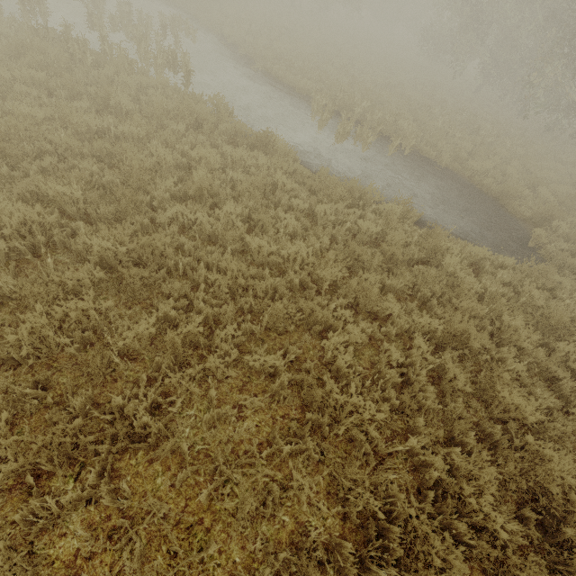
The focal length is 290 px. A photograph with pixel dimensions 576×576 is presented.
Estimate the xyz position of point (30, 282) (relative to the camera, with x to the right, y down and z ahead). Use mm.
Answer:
(-3275, -74, 3658)

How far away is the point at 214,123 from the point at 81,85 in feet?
11.0

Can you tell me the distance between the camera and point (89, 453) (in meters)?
3.08

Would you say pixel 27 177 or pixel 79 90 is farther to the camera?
pixel 79 90

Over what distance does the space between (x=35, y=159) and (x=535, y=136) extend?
911 inches

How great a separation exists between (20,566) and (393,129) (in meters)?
14.4

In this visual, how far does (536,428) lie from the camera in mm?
4461

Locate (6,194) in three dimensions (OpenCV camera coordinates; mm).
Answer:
(-4452, -1474, 4559)

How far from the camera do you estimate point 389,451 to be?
369 centimetres

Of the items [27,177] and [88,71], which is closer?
[27,177]

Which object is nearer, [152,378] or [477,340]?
[152,378]

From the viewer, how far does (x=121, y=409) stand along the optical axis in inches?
129

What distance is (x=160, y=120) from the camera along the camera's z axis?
7.50 meters

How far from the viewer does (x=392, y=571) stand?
103 inches

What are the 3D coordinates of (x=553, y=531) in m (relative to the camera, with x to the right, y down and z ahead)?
(3.26, 2.98, 3.53)

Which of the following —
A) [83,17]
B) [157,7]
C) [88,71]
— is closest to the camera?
[88,71]

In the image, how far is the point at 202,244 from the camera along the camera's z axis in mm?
5465

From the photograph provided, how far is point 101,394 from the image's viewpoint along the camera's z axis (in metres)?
3.46

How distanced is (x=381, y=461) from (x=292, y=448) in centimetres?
126

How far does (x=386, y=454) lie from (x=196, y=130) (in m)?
8.90

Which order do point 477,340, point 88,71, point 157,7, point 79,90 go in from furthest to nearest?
point 157,7, point 88,71, point 79,90, point 477,340

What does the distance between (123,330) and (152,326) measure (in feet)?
1.39

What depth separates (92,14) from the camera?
1138 cm
